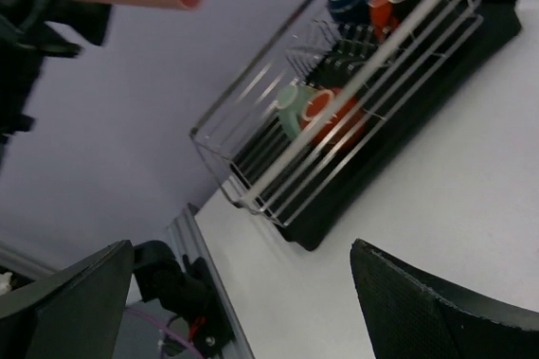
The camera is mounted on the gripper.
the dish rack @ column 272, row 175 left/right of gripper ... right
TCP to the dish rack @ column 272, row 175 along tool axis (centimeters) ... 21.4
